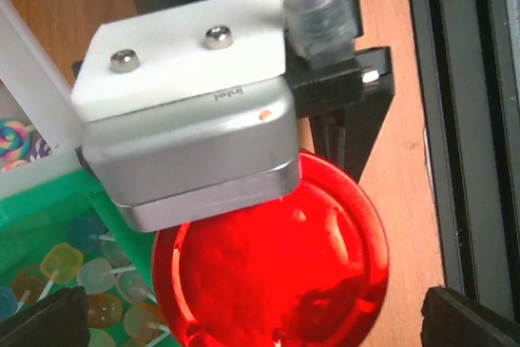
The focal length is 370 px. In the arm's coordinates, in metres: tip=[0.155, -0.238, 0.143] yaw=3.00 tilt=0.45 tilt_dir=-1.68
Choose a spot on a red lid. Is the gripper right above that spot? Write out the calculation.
Red lid: at (271, 276)
Where the gripper would land: (255, 308)
Error right in the picture ≈ 0.004 m
Error up in the picture ≈ 0.009 m
Picture right, in the arm's axes = (cos(yaw), sin(yaw)) = (cos(3.00), sin(3.00)) = (-0.990, 0.141)
Picture up, in the arm's axes = (-sin(yaw), cos(yaw)) = (-0.141, -0.990)
Move = error right × picture right + error up × picture up = 0.004 × (-0.990, 0.141) + 0.009 × (-0.141, -0.990) = (-0.005, -0.008) m
Target = tip + move = (0.155, -0.238) + (-0.005, -0.008) = (0.150, -0.246) m
Length of the move = √((-0.005)² + (-0.008)²) = 0.009 m
Lined up (within 0.02 m)? 0.009 < 0.02, so yes
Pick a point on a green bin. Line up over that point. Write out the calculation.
Green bin: at (9, 223)
Where the gripper would land: (255, 308)
Error right in the picture ≈ -0.108 m
Error up in the picture ≈ 0.015 m
Picture right, in the arm's axes = (cos(yaw), sin(yaw)) = (cos(3.00), sin(3.00)) = (-0.990, 0.141)
Picture up, in the arm's axes = (-sin(yaw), cos(yaw)) = (-0.141, -0.990)
Move = error right × picture right + error up × picture up = -0.108 × (-0.990, 0.141) + 0.015 × (-0.141, -0.990) = (0.105, -0.030) m
Target = tip + move = (0.155, -0.238) + (0.105, -0.030) = (0.260, -0.268) m
Length of the move = √(0.105² + (-0.030)²) = 0.109 m
Lined up already (within 0.02 m)? 0.109 ≥ 0.02, so no
